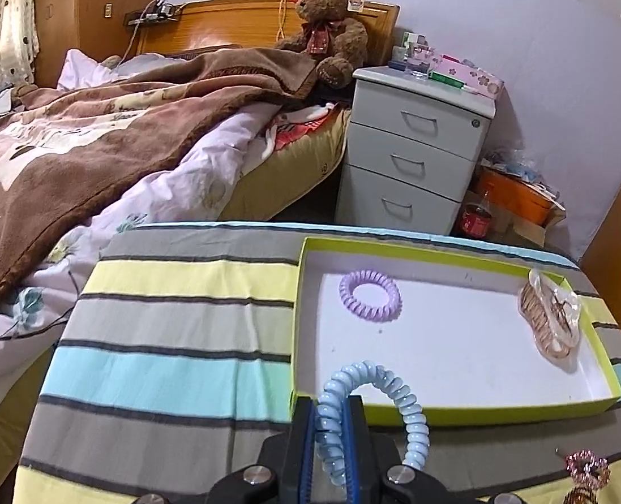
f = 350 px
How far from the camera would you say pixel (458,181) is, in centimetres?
That's 92.7 centimetres.

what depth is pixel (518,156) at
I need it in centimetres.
Around 108.2 centimetres.

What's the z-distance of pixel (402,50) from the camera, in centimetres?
108.5 centimetres or so.

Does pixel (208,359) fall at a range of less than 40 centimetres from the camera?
Yep

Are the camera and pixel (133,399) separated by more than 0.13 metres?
Yep

